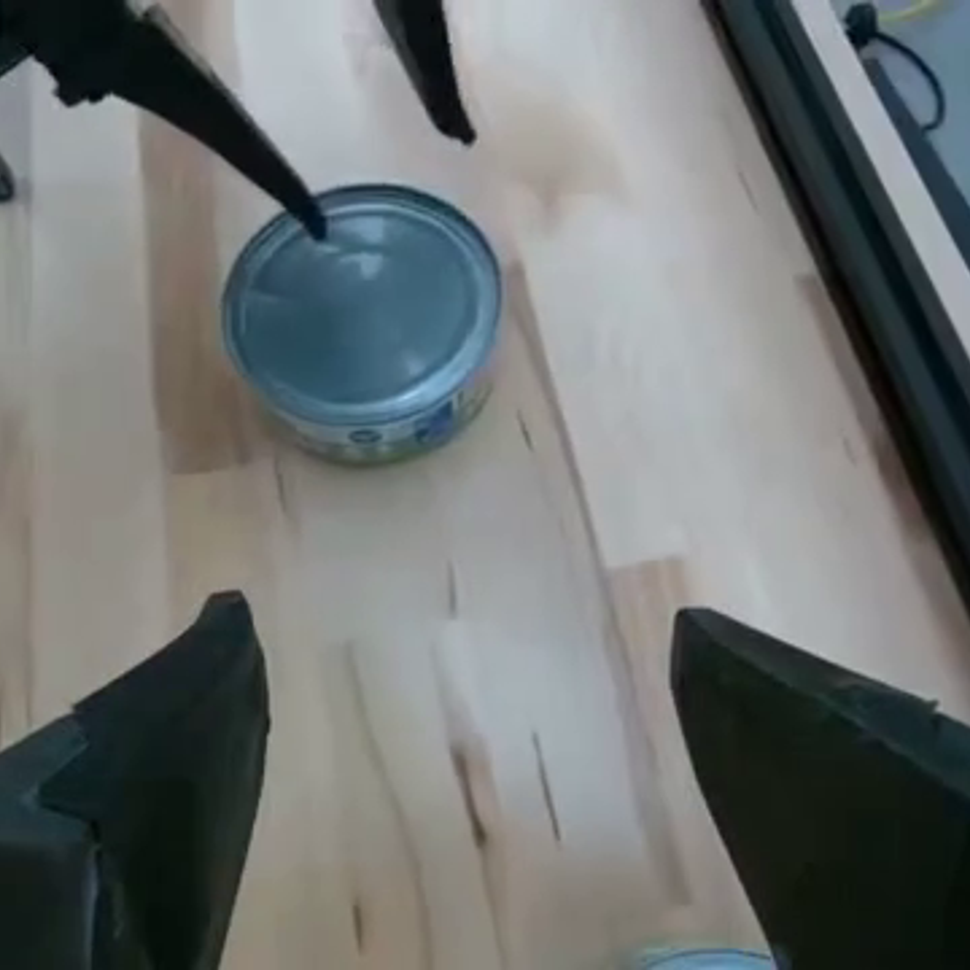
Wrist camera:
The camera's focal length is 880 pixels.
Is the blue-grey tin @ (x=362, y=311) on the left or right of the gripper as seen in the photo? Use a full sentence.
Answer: The blue-grey tin @ (x=362, y=311) is positioned to the gripper's left.
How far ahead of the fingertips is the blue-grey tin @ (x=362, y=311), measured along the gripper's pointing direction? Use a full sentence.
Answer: Moving straight along its axis, the tool tip reaches the level of the blue-grey tin @ (x=362, y=311) after 160 millimetres.
